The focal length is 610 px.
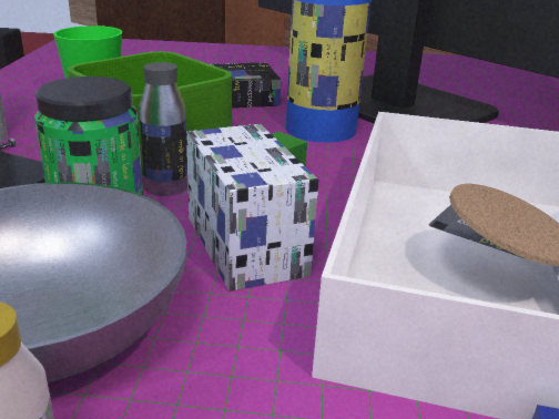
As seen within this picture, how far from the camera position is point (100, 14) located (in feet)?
6.326

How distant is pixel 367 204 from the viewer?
582mm

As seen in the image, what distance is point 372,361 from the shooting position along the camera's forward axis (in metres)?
0.359

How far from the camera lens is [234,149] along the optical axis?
478 mm

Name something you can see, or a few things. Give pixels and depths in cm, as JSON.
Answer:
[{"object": "monitor", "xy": [519, 16], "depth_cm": 69.6}, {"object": "bowl", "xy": [30, 267], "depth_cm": 44.7}]

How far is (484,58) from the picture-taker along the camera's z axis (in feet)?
2.432

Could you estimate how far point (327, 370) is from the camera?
37.1 cm

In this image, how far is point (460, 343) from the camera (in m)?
0.339

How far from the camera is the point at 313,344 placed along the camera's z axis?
40.4cm

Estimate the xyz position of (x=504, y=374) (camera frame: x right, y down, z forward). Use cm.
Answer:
(12.3, 9.1, 34.1)

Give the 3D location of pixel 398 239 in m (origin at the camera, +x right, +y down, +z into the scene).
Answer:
(0.101, 0.026, 0.526)
